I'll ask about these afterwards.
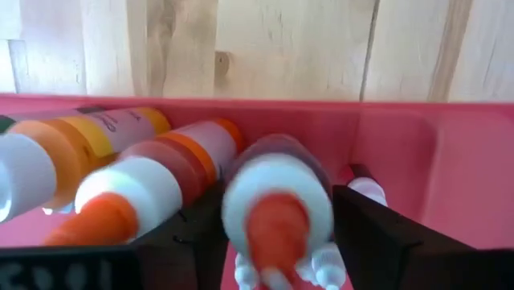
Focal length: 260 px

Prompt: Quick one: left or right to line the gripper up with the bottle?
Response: Left

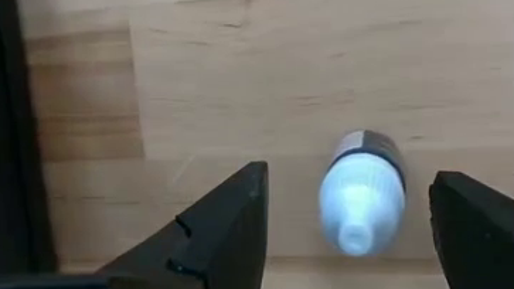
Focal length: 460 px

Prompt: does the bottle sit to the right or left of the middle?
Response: Right

